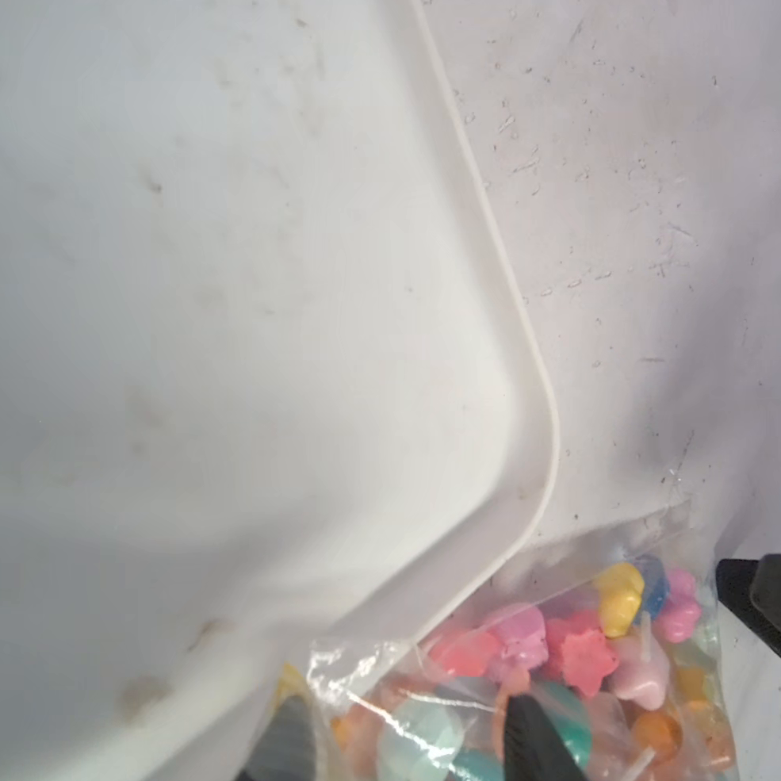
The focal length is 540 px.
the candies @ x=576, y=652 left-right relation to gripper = Right.
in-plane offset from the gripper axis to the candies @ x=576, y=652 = Right by 5 cm / down by 4 cm.
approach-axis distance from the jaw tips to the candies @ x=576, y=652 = 5 cm.
